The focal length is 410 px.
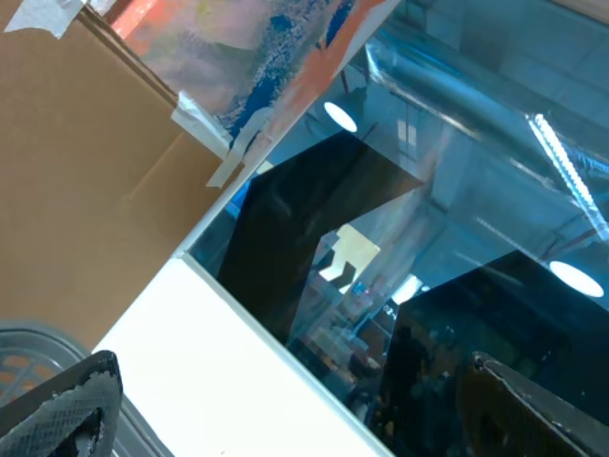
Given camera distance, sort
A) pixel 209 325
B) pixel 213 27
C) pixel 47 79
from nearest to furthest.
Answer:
pixel 47 79 → pixel 213 27 → pixel 209 325

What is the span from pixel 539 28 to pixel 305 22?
2.062 meters

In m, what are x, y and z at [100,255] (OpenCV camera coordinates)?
(-0.348, 0.047, 0.688)

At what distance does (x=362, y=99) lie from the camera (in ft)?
7.646

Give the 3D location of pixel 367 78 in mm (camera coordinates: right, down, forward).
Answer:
(355, -855, 2357)

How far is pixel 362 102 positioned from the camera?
2.326 meters

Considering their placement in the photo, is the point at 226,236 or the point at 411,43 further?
the point at 411,43

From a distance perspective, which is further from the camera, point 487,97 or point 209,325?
point 487,97

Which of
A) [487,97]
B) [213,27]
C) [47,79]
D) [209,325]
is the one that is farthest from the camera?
[487,97]

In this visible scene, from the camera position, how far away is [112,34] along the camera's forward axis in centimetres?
46.9

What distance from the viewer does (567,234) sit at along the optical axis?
6.375 feet

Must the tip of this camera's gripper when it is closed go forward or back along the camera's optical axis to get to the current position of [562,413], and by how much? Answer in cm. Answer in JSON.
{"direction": "back", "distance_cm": 2.7}

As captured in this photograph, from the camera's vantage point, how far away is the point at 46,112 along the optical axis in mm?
463

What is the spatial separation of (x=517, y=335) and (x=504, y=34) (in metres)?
2.072

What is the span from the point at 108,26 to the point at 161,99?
135mm

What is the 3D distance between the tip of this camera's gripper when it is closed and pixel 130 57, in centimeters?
52.4

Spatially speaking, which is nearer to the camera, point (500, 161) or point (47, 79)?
point (47, 79)

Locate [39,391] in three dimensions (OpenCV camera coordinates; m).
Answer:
(-0.047, 0.029, 0.071)

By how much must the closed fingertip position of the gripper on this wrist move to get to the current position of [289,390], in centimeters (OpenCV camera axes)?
(-2.2, 26.5, 66.5)

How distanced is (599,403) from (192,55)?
83.6 cm

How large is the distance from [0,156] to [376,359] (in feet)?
2.155

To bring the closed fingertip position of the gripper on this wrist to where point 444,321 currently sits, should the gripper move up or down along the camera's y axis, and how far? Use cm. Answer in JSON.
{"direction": "down", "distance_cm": 13.5}

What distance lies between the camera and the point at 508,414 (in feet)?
0.254

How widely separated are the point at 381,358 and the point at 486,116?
71.13 inches

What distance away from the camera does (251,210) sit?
35.08 inches

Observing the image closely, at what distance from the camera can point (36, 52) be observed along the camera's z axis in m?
0.416

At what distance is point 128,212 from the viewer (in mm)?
676
